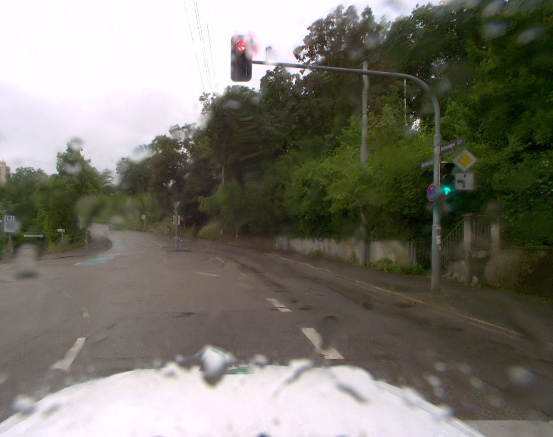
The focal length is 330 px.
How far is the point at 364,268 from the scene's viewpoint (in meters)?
14.7

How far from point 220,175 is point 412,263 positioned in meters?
42.4

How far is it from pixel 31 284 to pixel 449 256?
1517 centimetres

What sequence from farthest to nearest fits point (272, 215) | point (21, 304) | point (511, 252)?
point (272, 215)
point (511, 252)
point (21, 304)

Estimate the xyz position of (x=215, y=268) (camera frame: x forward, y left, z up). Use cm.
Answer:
(1524, 298, -231)

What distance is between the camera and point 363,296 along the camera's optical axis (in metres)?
9.17

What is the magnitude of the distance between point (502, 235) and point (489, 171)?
67.8 inches

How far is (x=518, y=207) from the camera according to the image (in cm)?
899

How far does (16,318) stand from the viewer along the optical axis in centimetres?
583

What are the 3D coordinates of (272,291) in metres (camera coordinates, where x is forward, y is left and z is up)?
(9.43, 0.20, -2.07)

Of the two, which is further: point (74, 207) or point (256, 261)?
point (74, 207)

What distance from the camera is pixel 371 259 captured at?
1592 cm

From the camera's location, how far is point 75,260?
67.0 ft

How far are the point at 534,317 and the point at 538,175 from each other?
11.9 ft

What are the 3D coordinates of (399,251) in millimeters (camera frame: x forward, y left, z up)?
(13777, -4594, -1314)

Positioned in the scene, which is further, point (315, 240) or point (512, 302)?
point (315, 240)

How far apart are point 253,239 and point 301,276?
72.5 ft

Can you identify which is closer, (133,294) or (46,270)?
(133,294)

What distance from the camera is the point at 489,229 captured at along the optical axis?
9.92 metres

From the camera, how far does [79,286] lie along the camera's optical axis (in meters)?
9.97

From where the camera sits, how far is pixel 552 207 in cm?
842

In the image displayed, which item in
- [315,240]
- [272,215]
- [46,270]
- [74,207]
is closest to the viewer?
[46,270]

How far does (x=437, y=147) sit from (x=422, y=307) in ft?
12.8
